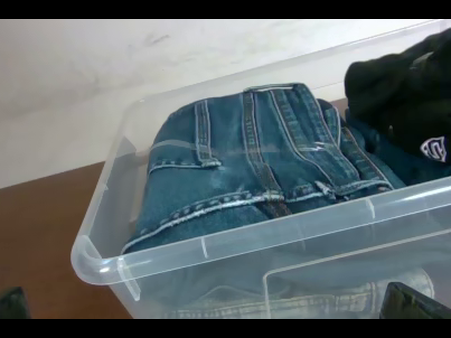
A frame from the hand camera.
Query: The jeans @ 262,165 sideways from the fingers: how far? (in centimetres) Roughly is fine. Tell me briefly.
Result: Estimate: 4 centimetres right.
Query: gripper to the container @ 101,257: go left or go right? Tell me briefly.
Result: Left, that's it.
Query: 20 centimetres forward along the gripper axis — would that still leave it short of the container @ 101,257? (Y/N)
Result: N
